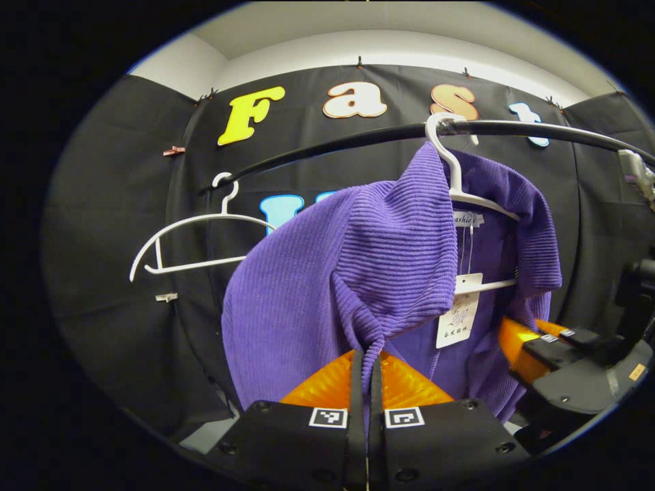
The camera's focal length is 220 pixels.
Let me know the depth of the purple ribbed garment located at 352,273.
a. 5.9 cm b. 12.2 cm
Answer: b.
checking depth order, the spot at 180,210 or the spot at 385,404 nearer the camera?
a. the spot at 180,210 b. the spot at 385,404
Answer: b.
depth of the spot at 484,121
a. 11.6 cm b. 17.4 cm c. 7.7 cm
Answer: a.
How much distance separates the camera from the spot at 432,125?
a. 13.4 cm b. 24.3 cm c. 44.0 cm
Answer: a.
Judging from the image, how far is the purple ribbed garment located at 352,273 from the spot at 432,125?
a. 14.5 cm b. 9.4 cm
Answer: a.
